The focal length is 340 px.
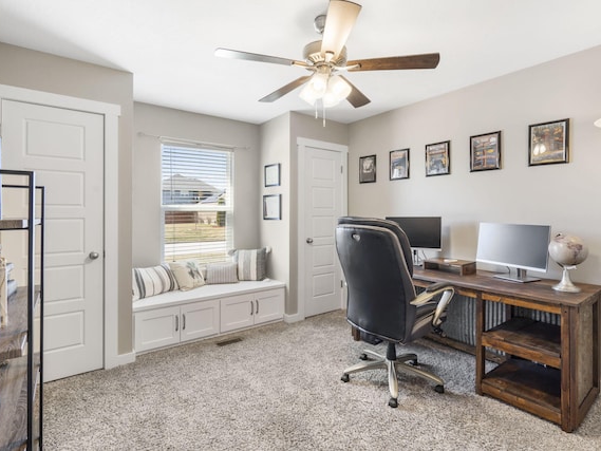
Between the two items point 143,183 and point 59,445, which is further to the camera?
point 143,183

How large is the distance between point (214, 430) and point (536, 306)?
2082mm

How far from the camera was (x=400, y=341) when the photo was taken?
215 cm

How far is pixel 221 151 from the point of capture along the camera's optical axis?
4086 mm

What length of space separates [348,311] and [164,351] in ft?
5.79

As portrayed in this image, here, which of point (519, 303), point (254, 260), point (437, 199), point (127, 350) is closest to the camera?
point (519, 303)

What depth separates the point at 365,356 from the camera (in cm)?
287

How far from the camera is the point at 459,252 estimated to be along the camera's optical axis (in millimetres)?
3196

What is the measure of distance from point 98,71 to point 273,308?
2.79 metres

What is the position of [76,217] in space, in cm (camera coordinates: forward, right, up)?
(255, -172, 7)

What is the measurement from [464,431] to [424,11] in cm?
245

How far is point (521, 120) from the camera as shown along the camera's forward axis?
2769 mm

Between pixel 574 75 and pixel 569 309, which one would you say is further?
pixel 574 75

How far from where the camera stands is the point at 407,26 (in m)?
2.13

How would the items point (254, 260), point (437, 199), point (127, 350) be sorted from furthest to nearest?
point (254, 260) > point (437, 199) > point (127, 350)

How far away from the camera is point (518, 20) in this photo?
207 cm

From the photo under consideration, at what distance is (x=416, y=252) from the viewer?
11.3 feet

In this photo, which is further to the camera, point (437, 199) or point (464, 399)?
point (437, 199)

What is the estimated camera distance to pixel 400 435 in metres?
1.91

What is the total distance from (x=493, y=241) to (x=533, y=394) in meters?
1.11

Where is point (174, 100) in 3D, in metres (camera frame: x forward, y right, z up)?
(3.44, -1.30, 1.28)

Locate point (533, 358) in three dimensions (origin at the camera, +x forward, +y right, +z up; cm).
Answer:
(210, 145, -83)

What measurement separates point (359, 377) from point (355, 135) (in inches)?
113
